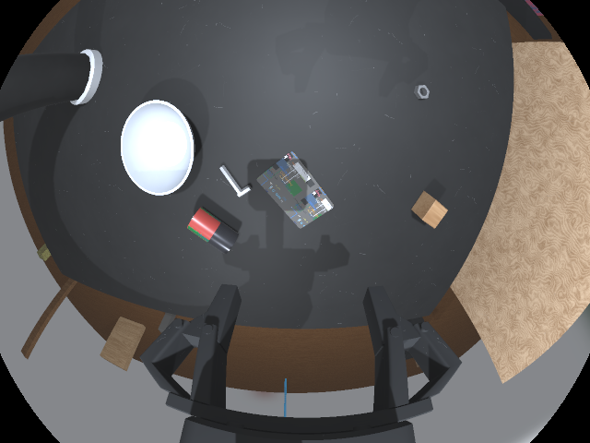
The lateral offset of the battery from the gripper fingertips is 4.2 inches to the left.
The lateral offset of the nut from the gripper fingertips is 5.5 inches to the right.
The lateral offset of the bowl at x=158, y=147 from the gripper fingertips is 7.1 inches to the left.
